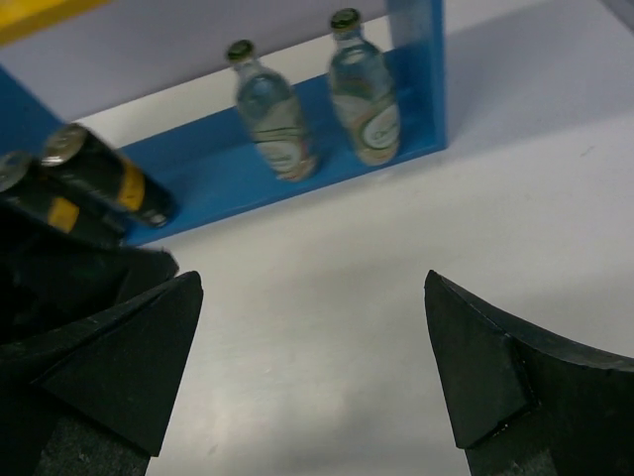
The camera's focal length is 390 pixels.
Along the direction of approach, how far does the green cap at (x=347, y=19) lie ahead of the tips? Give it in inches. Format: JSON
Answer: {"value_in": 10.7}
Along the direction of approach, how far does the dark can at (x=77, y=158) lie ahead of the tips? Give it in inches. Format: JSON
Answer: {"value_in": 8.8}
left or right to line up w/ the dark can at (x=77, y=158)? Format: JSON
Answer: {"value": "left"}
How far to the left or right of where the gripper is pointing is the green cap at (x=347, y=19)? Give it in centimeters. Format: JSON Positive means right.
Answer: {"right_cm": 2.2}
